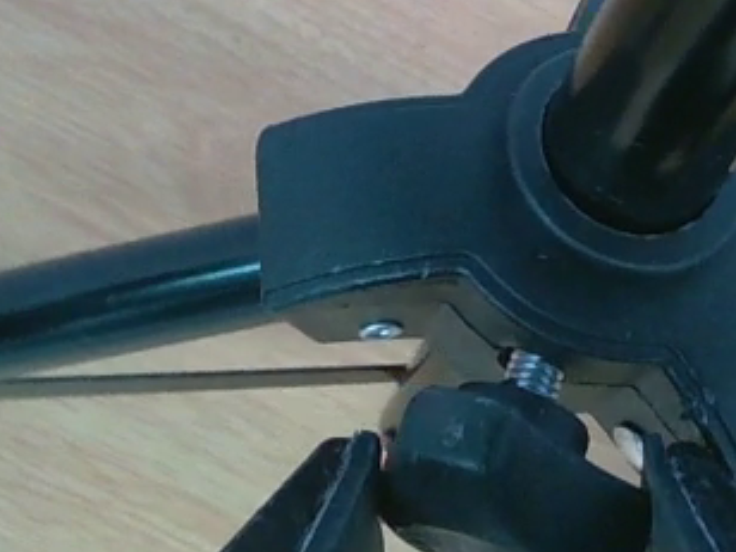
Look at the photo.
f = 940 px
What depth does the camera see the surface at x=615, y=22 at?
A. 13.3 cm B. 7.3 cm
B
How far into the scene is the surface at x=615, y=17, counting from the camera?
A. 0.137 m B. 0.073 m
B
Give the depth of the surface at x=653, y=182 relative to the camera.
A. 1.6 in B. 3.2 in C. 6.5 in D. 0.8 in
B
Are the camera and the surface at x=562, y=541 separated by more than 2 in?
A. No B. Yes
B
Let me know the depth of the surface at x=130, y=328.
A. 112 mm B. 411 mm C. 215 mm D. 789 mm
A
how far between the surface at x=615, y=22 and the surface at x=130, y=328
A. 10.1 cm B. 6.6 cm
B
